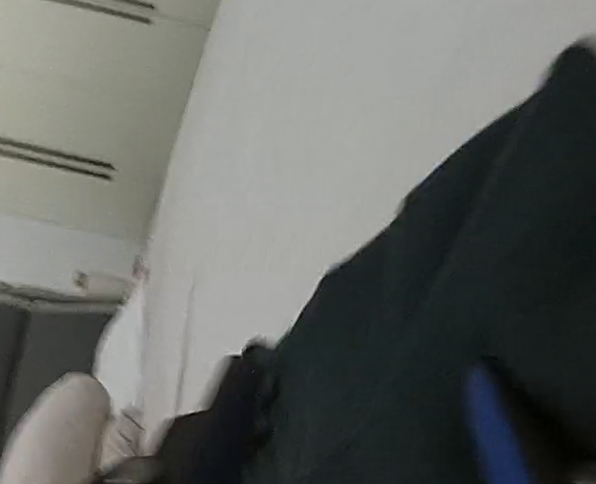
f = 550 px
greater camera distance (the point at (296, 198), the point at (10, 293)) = The point at (10, 293).
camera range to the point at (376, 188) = 21.8 cm.
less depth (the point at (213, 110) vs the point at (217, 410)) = The point at (217, 410).
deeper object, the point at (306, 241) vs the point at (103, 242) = The point at (103, 242).
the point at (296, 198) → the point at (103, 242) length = 254.9 cm.
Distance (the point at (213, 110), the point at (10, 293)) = 170.9 cm.
